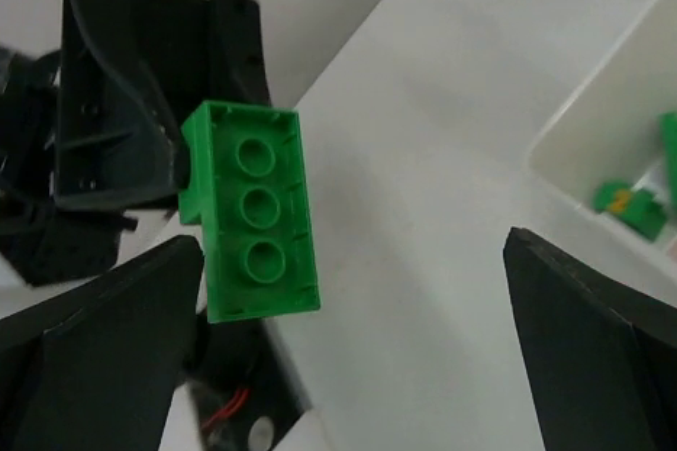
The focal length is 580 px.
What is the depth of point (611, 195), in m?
0.346
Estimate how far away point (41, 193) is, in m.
0.321
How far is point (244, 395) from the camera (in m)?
0.510
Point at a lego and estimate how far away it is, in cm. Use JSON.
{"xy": [245, 193], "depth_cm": 16.6}
